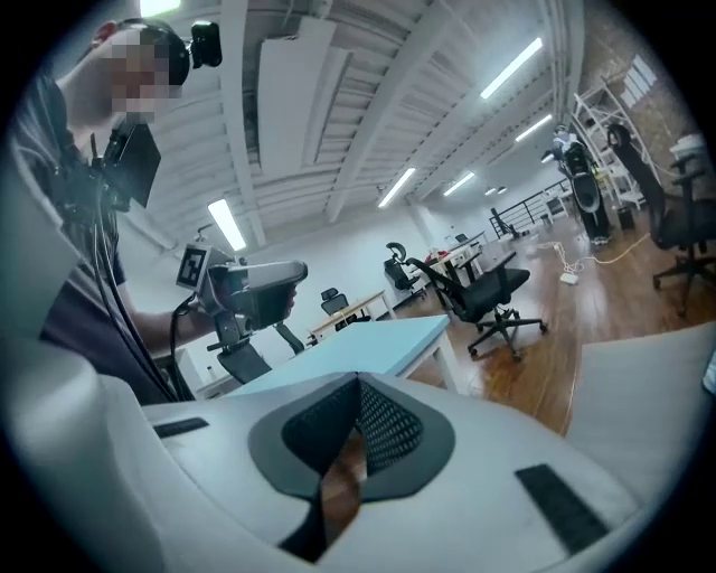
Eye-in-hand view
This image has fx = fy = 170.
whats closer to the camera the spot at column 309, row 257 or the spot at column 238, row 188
the spot at column 238, row 188
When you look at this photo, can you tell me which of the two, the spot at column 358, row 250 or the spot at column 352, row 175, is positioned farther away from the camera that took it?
the spot at column 358, row 250
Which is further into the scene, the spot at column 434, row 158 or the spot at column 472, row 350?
the spot at column 434, row 158
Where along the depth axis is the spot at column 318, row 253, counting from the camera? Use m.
3.53 metres
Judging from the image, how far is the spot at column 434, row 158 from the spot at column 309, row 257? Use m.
3.83 metres
